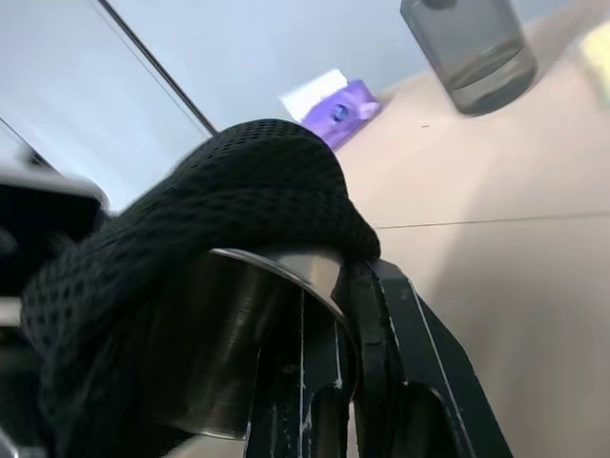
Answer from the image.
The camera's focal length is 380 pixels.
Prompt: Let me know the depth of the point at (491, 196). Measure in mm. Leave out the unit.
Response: 270

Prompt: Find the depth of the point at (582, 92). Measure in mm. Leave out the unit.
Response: 293

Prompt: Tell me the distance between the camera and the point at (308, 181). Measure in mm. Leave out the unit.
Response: 79

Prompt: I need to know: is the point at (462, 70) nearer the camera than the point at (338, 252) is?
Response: no

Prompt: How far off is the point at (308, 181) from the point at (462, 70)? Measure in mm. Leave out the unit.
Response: 366

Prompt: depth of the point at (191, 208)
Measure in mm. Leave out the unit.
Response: 62

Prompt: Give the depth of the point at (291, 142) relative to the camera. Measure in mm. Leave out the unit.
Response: 80

